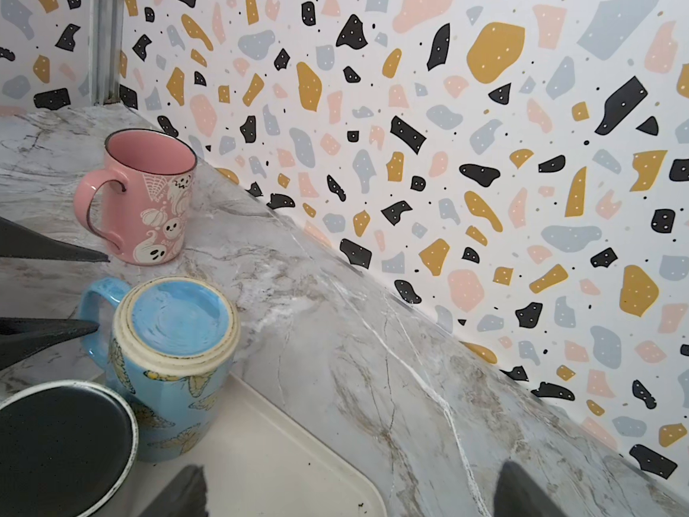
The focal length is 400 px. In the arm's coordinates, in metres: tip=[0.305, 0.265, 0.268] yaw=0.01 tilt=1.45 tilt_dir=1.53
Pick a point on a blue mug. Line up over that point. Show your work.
Blue mug: at (175, 348)
Going straight down, the gripper lands: below the picture
Error right in the picture ≈ -0.070 m
Error up in the picture ≈ 0.138 m
Picture right, in the arm's axes = (cos(yaw), sin(yaw)) = (cos(0.01), sin(0.01)) = (1.000, 0.010)
Picture up, in the arm's axes = (-sin(yaw), cos(yaw)) = (-0.010, 1.000)
Move = error right · picture right + error up · picture up = -0.070 · (1.000, 0.010) + 0.138 · (-0.010, 1.000) = (-0.071, 0.137) m
Target = tip + move = (0.305, 0.265) + (-0.071, 0.137) = (0.234, 0.402) m
Length of the move = √((-0.071)² + 0.137²) = 0.154 m
Lined up to begin with (within 0.02 m)? 0.154 ≥ 0.02, so no
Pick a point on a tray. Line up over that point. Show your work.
Tray: at (302, 458)
Going straight down, the gripper lands: below the picture
Error right in the picture ≈ 0.051 m
Error up in the picture ≈ 0.156 m
Picture right, in the arm's axes = (cos(yaw), sin(yaw)) = (cos(0.01), sin(0.01)) = (1.000, 0.010)
Picture up, in the arm's axes = (-sin(yaw), cos(yaw)) = (-0.010, 1.000)
Move = error right · picture right + error up · picture up = 0.051 · (1.000, 0.010) + 0.156 · (-0.010, 1.000) = (0.049, 0.157) m
Target = tip + move = (0.305, 0.265) + (0.049, 0.157) = (0.354, 0.422) m
Length of the move = √(0.049² + 0.157²) = 0.164 m
Lined up to begin with (within 0.02 m)? 0.164 ≥ 0.02, so no
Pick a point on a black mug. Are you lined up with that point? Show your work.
Black mug: at (41, 458)
Going straight down, the gripper lands: below the picture
Error right in the picture ≈ -0.111 m
Error up in the picture ≈ 0.069 m
Picture right, in the arm's axes = (cos(yaw), sin(yaw)) = (cos(0.01), sin(0.01)) = (1.000, 0.010)
Picture up, in the arm's axes = (-sin(yaw), cos(yaw)) = (-0.010, 1.000)
Move = error right · picture right + error up · picture up = -0.111 · (1.000, 0.010) + 0.069 · (-0.010, 1.000) = (-0.112, 0.068) m
Target = tip + move = (0.305, 0.265) + (-0.112, 0.068) = (0.193, 0.333) m
Length of the move = √((-0.112)² + 0.068²) = 0.131 m
Lined up (within 0.02 m)? 0.131 ≥ 0.02, so no
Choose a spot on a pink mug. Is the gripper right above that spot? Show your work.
Pink mug: at (146, 198)
Going straight down, the gripper lands: below the picture
Error right in the picture ≈ -0.158 m
Error up in the picture ≈ 0.320 m
Picture right, in the arm's axes = (cos(yaw), sin(yaw)) = (cos(0.01), sin(0.01)) = (1.000, 0.010)
Picture up, in the arm's axes = (-sin(yaw), cos(yaw)) = (-0.010, 1.000)
Move = error right · picture right + error up · picture up = -0.158 · (1.000, 0.010) + 0.320 · (-0.010, 1.000) = (-0.161, 0.318) m
Target = tip + move = (0.305, 0.265) + (-0.161, 0.318) = (0.144, 0.583) m
Length of the move = √((-0.161)² + 0.318²) = 0.356 m
Lined up (within 0.02 m)? 0.356 ≥ 0.02, so no
